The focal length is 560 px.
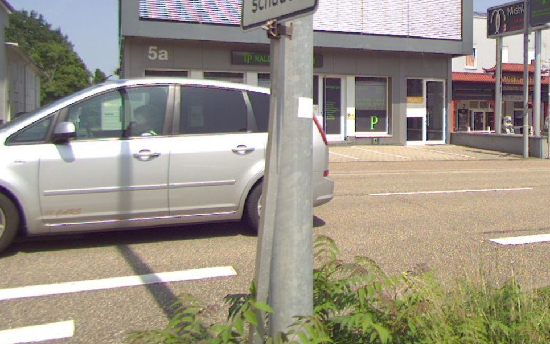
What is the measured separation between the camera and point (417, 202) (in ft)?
25.4

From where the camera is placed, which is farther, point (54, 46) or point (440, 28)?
point (54, 46)

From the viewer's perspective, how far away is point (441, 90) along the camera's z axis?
2334cm

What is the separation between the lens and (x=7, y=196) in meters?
5.27

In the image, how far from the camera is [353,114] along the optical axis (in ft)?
20.7

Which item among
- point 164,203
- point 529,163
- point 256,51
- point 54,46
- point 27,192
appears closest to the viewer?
point 27,192

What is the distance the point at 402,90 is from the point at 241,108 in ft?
58.7

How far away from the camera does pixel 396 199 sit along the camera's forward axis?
8288mm

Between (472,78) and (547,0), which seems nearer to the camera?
(547,0)

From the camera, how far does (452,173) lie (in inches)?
461

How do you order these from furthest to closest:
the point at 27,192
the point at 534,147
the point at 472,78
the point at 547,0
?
the point at 472,78, the point at 534,147, the point at 547,0, the point at 27,192

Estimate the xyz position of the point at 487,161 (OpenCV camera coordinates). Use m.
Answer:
(5.85, -0.24, 14.81)

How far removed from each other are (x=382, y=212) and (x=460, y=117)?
3523 centimetres

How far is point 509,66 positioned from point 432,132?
50.8ft

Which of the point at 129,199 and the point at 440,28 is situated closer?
the point at 129,199

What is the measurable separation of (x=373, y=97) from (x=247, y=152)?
1769cm

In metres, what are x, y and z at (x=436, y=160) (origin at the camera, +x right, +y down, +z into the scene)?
(4.42, -0.27, 14.94)

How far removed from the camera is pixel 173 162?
5.60 metres

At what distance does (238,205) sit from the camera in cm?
589

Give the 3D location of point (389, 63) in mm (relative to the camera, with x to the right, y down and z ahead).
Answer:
(4702, -4272, 22443)

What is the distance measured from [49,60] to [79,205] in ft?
267

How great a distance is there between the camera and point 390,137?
74.9ft

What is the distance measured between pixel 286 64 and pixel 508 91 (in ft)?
73.9
